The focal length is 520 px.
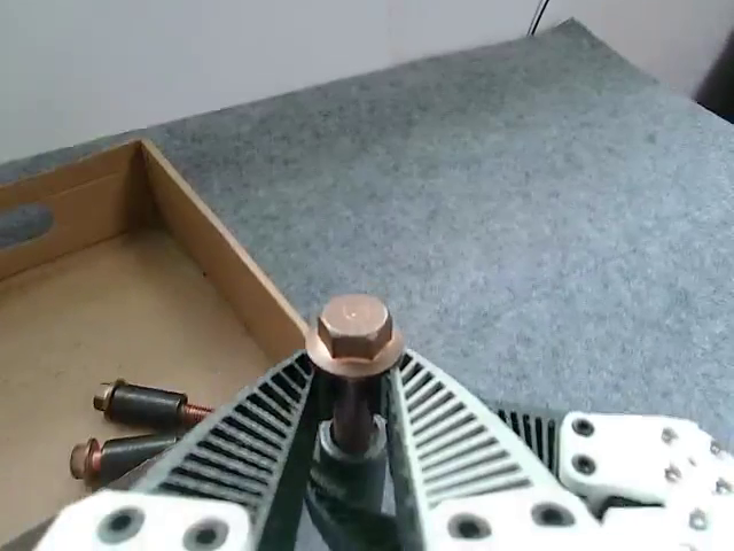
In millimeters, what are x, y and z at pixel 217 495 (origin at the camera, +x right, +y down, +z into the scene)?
(-23, 34, 81)

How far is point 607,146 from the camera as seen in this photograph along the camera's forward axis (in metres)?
0.549

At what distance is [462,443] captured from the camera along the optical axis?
8.9 cm

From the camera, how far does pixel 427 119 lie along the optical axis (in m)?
0.554

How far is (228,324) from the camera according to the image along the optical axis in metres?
0.342

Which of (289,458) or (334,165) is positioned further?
(334,165)

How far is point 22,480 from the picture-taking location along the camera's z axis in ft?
0.851

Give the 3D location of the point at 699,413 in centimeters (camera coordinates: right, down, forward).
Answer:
(21.1, 8.9, 33.0)

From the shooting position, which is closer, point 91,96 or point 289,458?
point 289,458

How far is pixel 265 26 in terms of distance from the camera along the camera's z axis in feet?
1.724

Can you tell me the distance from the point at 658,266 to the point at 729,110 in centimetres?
104.2

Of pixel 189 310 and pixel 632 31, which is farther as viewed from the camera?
pixel 632 31

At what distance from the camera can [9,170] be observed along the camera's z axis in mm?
457

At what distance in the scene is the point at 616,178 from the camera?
507mm

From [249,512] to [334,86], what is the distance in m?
0.564

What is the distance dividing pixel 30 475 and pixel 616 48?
968mm

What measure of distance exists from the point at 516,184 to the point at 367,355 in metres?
0.411
